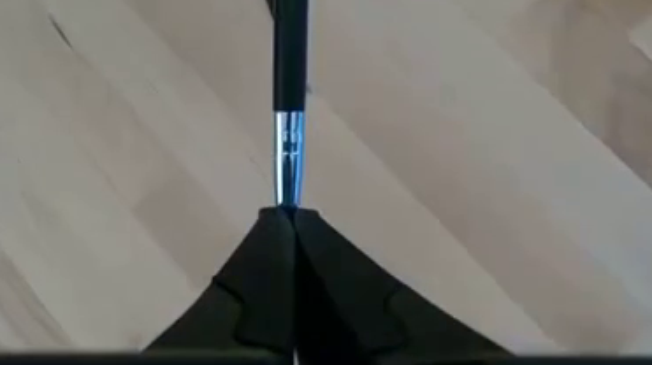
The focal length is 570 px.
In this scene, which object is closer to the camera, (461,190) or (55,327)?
(461,190)

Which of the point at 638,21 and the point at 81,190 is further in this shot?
the point at 81,190

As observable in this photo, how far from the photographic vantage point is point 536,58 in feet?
1.096

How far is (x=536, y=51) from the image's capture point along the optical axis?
0.334 meters

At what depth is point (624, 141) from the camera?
1.091 ft

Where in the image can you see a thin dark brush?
[292, 20]

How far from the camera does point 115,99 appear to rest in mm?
361

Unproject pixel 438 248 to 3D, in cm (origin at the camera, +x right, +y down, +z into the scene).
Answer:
(6.3, 3.7, 34.6)

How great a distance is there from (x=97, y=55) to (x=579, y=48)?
0.955ft

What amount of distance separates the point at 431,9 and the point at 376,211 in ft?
0.400

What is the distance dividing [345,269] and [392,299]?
0.034 ft

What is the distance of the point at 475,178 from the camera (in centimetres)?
34.1

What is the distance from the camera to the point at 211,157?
35.7cm

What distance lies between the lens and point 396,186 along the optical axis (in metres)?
0.346

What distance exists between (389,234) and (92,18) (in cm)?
23.8

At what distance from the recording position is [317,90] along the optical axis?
0.347 m

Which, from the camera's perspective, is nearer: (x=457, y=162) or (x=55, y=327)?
(x=457, y=162)

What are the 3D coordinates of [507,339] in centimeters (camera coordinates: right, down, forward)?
(9.9, 8.7, 34.5)
